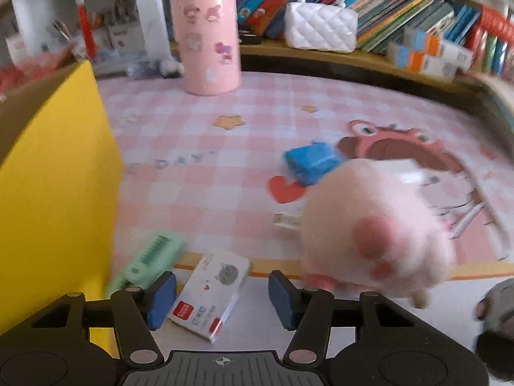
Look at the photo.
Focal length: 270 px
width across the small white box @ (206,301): 3.1 centimetres
